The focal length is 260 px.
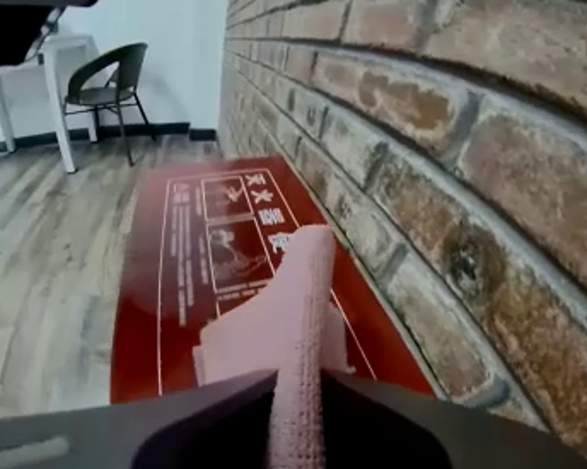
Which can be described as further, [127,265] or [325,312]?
[127,265]

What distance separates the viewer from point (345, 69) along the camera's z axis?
23.8 centimetres

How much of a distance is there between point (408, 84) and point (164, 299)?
0.773ft

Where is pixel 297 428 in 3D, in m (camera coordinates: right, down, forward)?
(0.001, 0.061, 0.068)

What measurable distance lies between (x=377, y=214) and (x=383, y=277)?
0.180 feet

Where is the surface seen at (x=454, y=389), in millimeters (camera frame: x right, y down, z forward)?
(108, 104, 139)

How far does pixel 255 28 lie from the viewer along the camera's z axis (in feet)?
1.974

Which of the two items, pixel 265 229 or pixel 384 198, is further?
pixel 265 229

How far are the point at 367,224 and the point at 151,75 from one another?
1993mm

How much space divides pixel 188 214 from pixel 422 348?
0.240 meters

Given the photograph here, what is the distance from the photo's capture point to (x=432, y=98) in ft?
0.487

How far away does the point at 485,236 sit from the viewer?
12.4 cm

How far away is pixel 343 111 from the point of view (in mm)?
252

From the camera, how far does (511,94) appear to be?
9.9cm

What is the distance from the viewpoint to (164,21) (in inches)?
51.60

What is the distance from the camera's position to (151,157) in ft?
4.976

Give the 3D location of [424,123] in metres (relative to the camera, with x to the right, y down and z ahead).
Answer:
(0.089, -0.077, 0.159)

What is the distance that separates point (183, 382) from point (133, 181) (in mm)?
1440

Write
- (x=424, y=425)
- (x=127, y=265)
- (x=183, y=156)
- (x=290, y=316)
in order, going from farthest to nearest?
(x=183, y=156) > (x=127, y=265) > (x=290, y=316) > (x=424, y=425)

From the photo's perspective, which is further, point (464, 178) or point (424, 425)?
point (464, 178)

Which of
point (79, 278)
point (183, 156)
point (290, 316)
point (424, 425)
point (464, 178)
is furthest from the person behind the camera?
point (183, 156)

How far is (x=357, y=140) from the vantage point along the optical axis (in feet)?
0.764

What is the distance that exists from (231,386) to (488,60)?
0.198 metres
